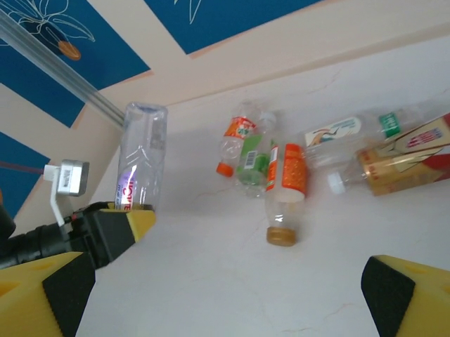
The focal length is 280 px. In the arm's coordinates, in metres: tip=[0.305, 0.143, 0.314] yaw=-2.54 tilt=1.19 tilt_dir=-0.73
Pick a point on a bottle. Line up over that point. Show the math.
Bottle: pixel (143, 145)
Where the gripper would land: below the image
Gap right in the image: about -0.173 m
Gap up in the image: about 0.204 m
Image right, in the arm's axes = (cos(yaw), sin(yaw)) = (cos(-2.54), sin(-2.54)) = (-0.824, -0.566)
Image up, in the arm's axes = (-sin(yaw), cos(yaw)) = (0.566, -0.824)
Move = gap right * image right + gap up * image up = -0.173 * (-0.824, -0.566) + 0.204 * (0.566, -0.824) = (0.258, -0.070) m
Target = tip + move = (0.305, 0.143) + (0.258, -0.070) = (0.563, 0.073) m
Distance to move = sqrt(0.258^2 + (-0.070)^2) = 0.267 m
Lined up before the move (within 0.02 m)? 0.267 >= 0.02, so no
